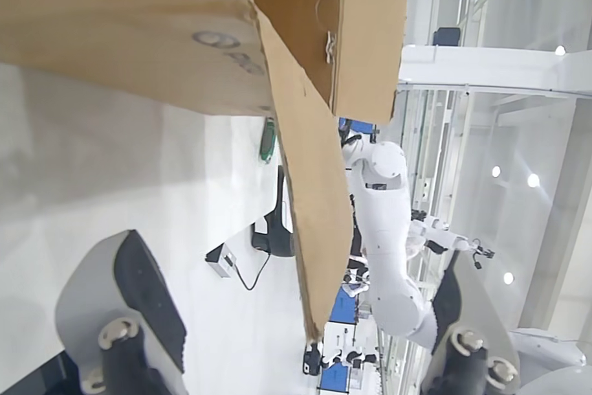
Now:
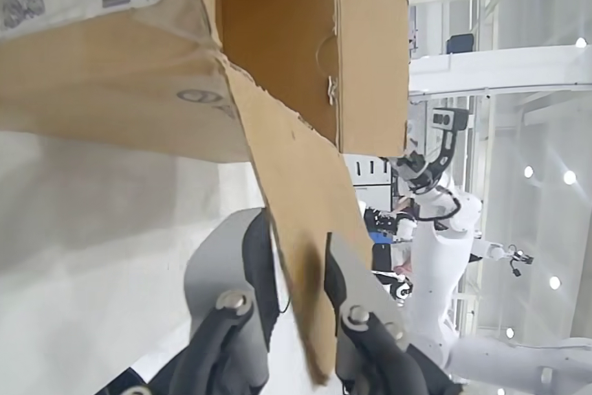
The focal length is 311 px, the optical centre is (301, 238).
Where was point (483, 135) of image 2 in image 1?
[458, 131]
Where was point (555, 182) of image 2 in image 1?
[519, 184]
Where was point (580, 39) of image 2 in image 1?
[560, 47]
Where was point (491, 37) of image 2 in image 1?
[477, 34]
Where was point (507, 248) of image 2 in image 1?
[471, 242]
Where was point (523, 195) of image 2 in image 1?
[488, 193]
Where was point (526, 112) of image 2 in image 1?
[500, 114]
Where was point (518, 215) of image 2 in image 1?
[482, 212]
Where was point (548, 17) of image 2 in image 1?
[532, 21]
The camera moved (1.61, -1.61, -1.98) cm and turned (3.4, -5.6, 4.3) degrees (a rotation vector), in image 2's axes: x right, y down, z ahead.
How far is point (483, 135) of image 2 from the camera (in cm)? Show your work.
Match in image 1: (458, 131)
Lens distortion: small
Corrected for the turn = (458, 131) rotated by (-3.4, 5.6, -4.3) degrees = (486, 133)
Disparity in x = 486 - 483 = 3 px, too small to triangulate
Estimated depth ~ 604.6 cm
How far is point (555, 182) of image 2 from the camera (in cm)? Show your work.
Match in image 1: (519, 184)
Lens distortion: too large to triangulate
Estimated depth ~ 534.6 cm
